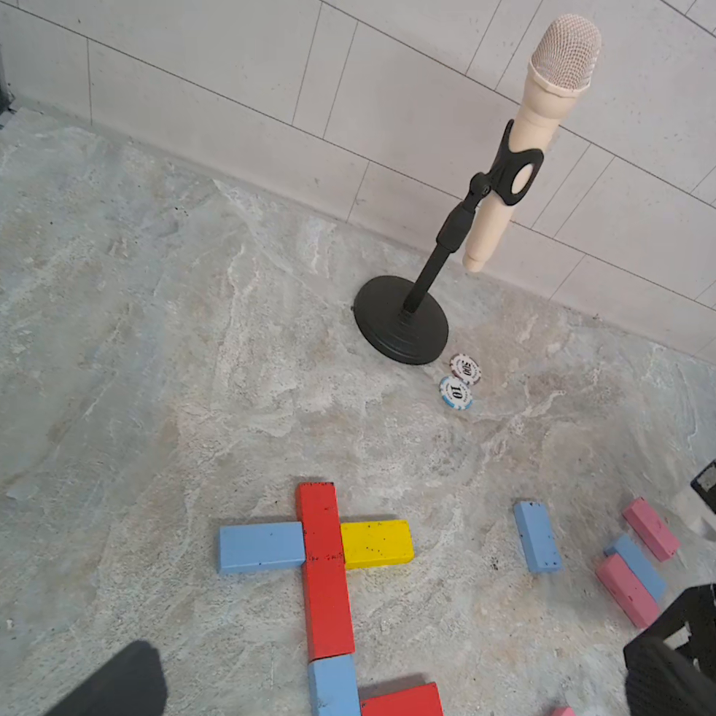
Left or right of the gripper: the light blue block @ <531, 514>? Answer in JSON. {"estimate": "right"}
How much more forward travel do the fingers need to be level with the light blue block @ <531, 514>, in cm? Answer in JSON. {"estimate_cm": 29.9}
